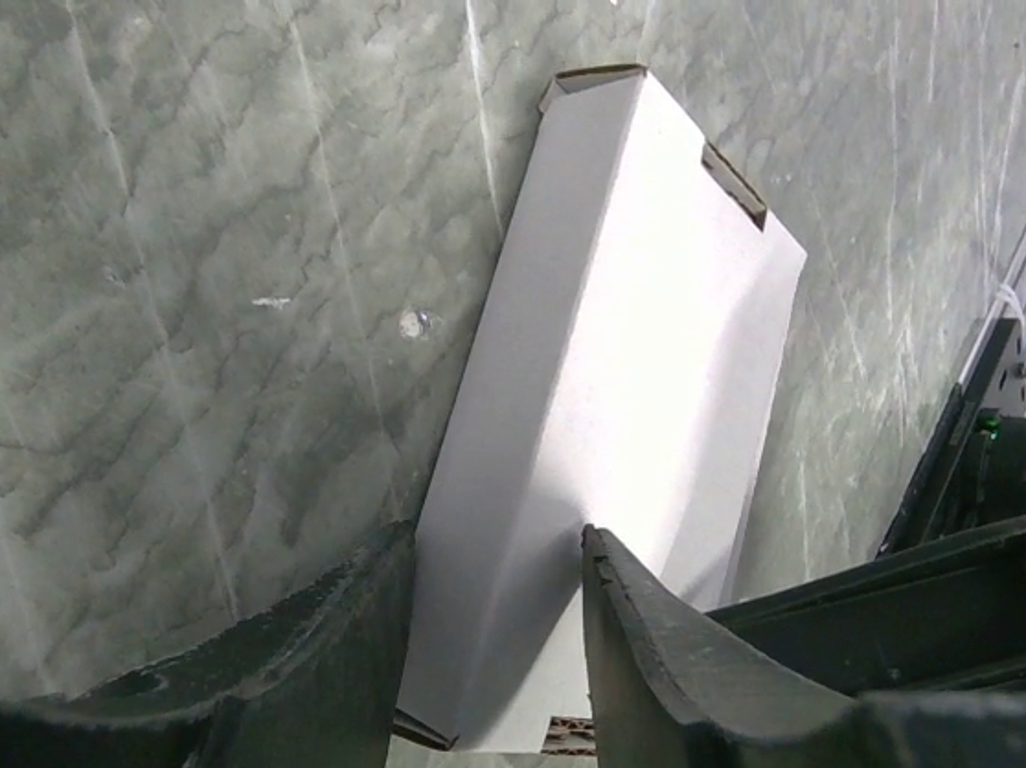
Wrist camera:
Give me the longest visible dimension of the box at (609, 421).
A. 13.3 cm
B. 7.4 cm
A
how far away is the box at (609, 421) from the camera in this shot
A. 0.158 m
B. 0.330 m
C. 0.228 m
A
